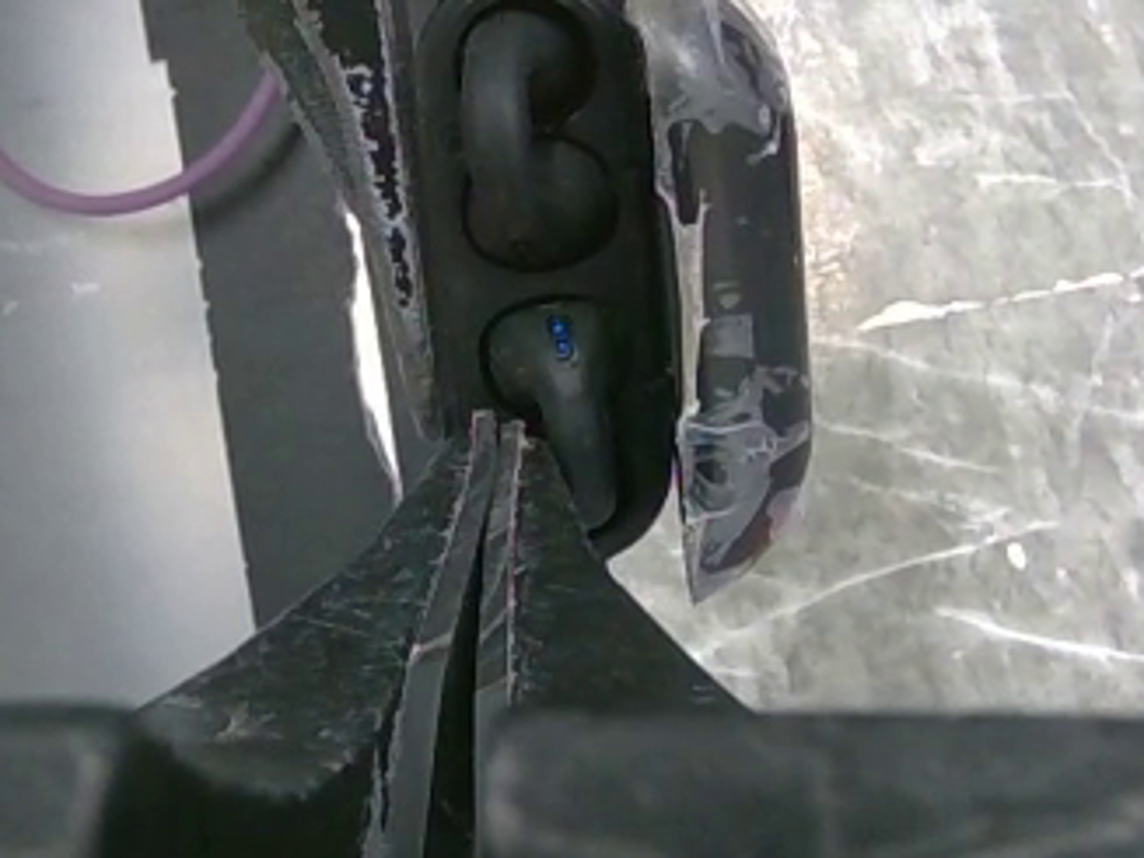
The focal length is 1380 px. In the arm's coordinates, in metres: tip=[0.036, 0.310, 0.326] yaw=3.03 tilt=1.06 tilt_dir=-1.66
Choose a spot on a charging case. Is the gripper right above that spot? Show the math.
Charging case: at (551, 211)
Spot straight below the gripper: (573, 520)
Offset right in the picture ≈ 0.007 m
Offset up in the picture ≈ 0.026 m
Picture right, in the arm's axes = (cos(yaw), sin(yaw)) = (cos(3.03), sin(3.03)) = (-0.994, 0.111)
Picture up, in the arm's axes = (-sin(yaw), cos(yaw)) = (-0.111, -0.994)
Move = offset right * picture right + offset up * picture up = 0.007 * (-0.994, 0.111) + 0.026 * (-0.111, -0.994) = (-0.010, -0.025) m
Target = tip + move = (0.036, 0.310) + (-0.010, -0.025) = (0.026, 0.285) m
Distance to move = sqrt((-0.010)^2 + (-0.025)^2) = 0.027 m
Lined up (within 0.02 m)? 0.027 >= 0.02, so no
